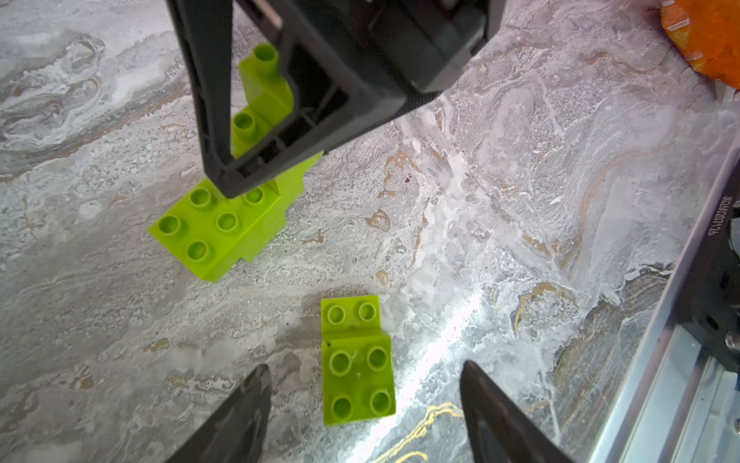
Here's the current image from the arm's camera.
### My fingers vs the long lime-green lego brick located at column 355, row 344: how far apart, left to right?
Left: 0.2 in.

### Still short of the long lime-green lego brick located at column 355, row 344 after the jaws advance 2 in straight ahead? Write 1 for yes and 0 for no.
0

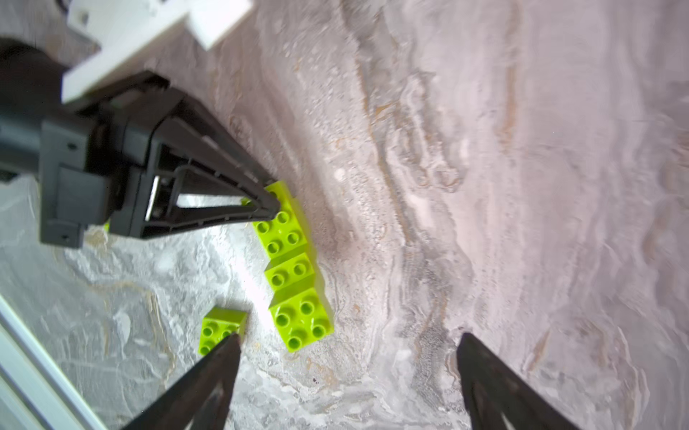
### My fingers vs the long lime-green lego brick located at column 300, row 306: how far apart, left to right?
Left: 1.1 in.

### Still short of the long lime-green lego brick located at column 300, row 306 after the jaws advance 1 in straight ahead? Write 1 for yes and 0 for no.
1

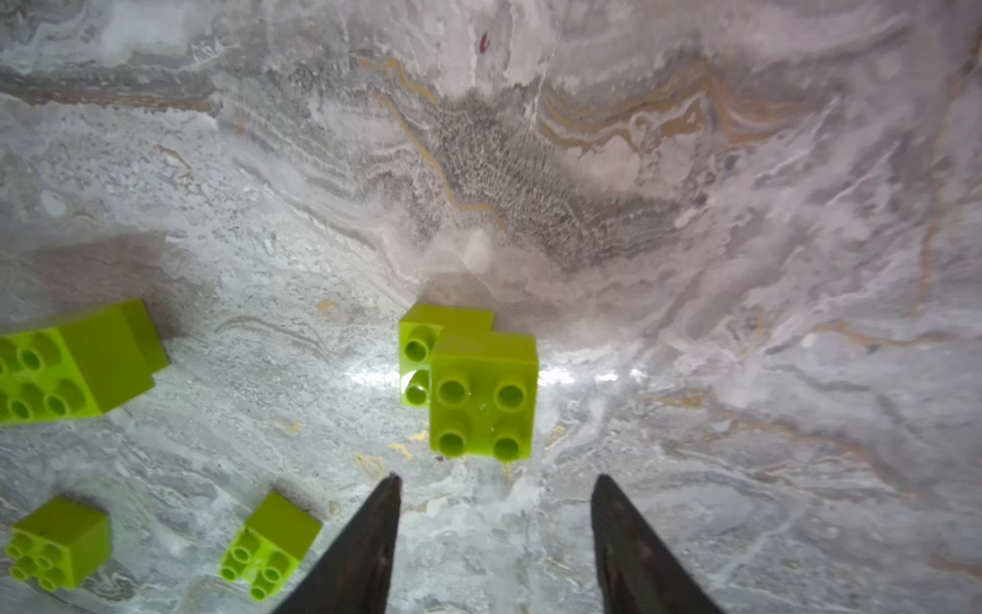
### My fingers vs the long lime-green lego brick located at column 274, row 538: how far apart, left to right?
Left: 4.0 in.

### Still short of the long lime-green lego brick located at column 274, row 538 after the jaws advance 2 in straight ahead? Write 1 for yes and 0 for no.
0

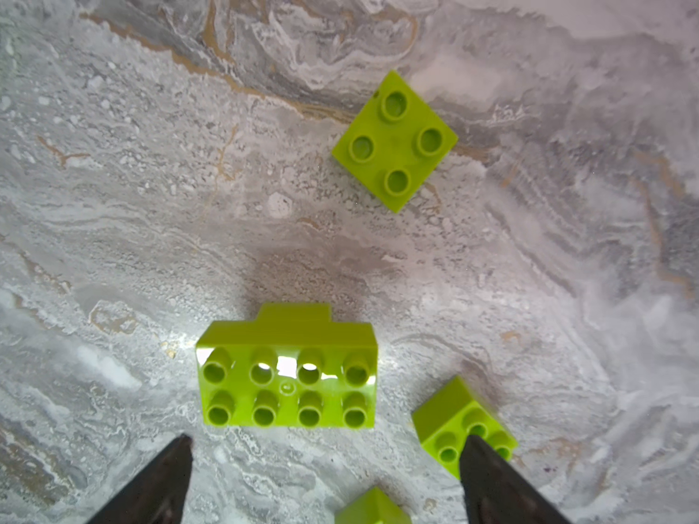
### My fingers vs the long lime-green lego brick located at column 288, row 368: how far apart, left to right?
Left: 0.5 in.

### Still short of the long lime-green lego brick located at column 288, row 368 after the jaws advance 2 in straight ahead? Write 1 for yes and 0 for no.
0

